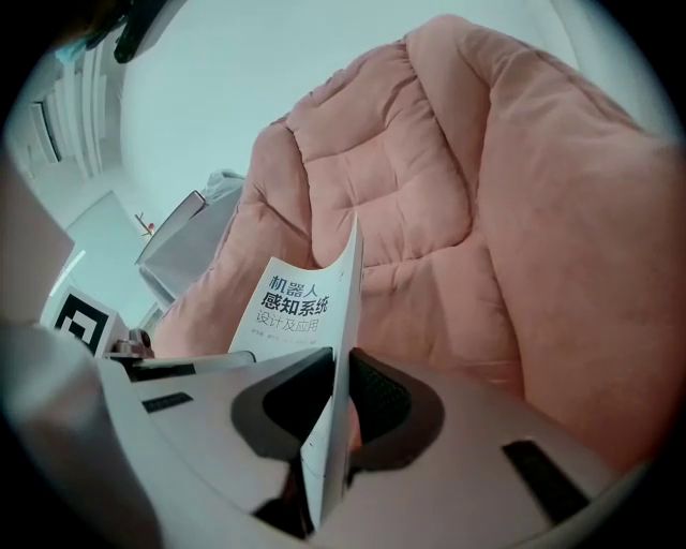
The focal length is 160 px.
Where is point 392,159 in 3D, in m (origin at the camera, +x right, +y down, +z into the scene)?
(0.097, -0.220, 0.277)

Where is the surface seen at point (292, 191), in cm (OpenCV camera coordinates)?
(-13.4, -20.3, 38.2)

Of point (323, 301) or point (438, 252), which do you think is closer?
point (323, 301)

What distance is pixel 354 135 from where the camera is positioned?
310mm

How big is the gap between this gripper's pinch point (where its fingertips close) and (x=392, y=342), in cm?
14.9

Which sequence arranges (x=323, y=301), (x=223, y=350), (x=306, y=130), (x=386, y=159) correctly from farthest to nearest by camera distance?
(x=306, y=130) → (x=386, y=159) → (x=223, y=350) → (x=323, y=301)

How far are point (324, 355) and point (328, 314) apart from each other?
0.217ft

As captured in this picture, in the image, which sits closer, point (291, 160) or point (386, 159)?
point (386, 159)

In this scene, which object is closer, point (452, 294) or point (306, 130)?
point (452, 294)

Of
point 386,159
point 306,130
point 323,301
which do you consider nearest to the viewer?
point 323,301

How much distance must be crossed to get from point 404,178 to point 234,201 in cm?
47.6

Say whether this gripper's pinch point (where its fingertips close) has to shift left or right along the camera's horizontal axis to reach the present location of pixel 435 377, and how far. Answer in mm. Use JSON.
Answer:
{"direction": "right", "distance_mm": 51}

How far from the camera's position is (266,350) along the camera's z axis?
0.147 metres

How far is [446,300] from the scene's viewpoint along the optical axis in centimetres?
18.8

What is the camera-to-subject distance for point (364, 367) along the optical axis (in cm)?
8.4

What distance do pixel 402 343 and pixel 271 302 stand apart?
7.22 inches

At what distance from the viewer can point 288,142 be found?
377 millimetres

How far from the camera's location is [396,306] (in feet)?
0.831

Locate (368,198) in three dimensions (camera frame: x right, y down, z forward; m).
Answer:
(0.054, -0.160, 0.344)

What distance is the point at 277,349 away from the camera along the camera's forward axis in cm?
14.9

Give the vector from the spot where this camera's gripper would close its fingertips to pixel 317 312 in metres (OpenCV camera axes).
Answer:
(-0.020, -0.009, 0.057)

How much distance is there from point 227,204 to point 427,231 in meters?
0.524

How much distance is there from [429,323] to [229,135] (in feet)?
3.252

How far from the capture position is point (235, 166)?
0.634 meters

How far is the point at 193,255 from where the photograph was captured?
1.028ft

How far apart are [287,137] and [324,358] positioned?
0.541 meters

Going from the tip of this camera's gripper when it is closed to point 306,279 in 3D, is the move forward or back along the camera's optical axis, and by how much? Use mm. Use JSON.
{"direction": "forward", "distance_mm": 88}
